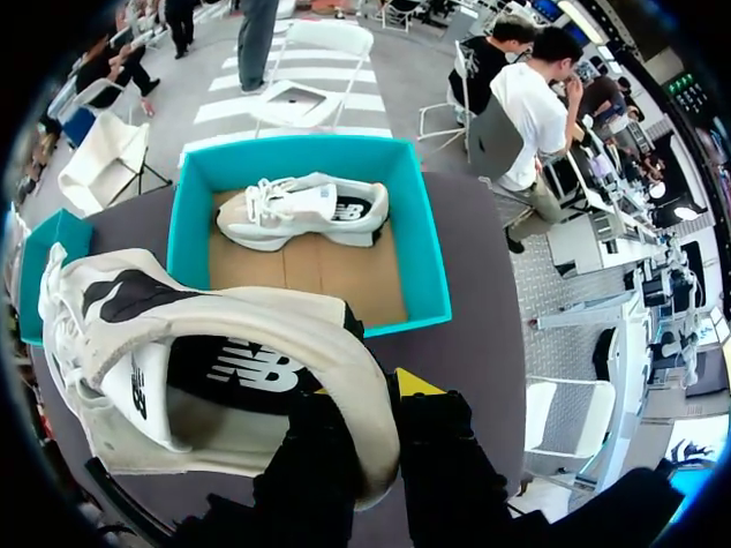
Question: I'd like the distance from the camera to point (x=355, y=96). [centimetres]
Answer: 152.1

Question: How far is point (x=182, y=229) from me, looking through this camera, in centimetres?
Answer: 27.1

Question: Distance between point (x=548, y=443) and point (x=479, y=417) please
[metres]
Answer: 2.029

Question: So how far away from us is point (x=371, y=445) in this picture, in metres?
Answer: 0.066

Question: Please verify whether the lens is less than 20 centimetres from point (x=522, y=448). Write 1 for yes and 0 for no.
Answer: 0

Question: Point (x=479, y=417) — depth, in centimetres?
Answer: 43.4

